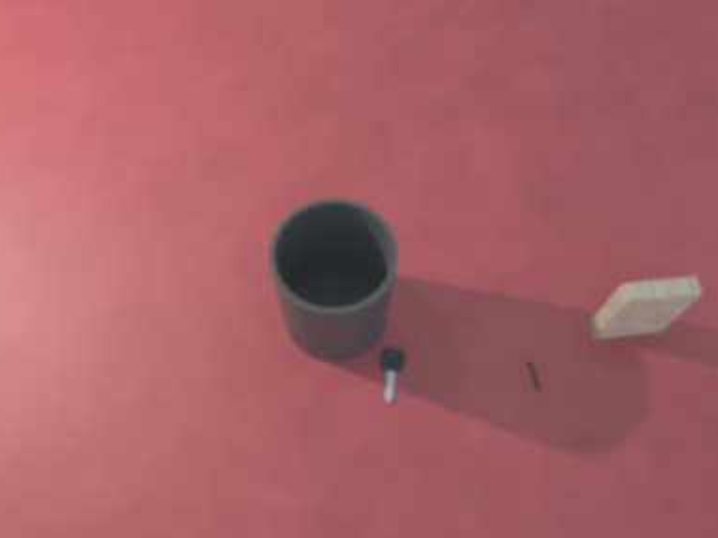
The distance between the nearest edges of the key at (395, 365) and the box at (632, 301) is 167 mm.
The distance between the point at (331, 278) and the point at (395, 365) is 98 mm.
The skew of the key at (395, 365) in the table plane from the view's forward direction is 6 deg.
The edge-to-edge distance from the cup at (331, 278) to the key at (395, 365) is 7 mm.
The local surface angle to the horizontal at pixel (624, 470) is 0 deg.
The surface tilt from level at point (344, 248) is 89 deg.
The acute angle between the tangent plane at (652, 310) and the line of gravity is 0 deg.
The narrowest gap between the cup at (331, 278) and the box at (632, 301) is 177 mm.
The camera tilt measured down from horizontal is 65 deg.
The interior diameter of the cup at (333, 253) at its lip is 88 mm.
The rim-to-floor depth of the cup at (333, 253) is 112 mm.
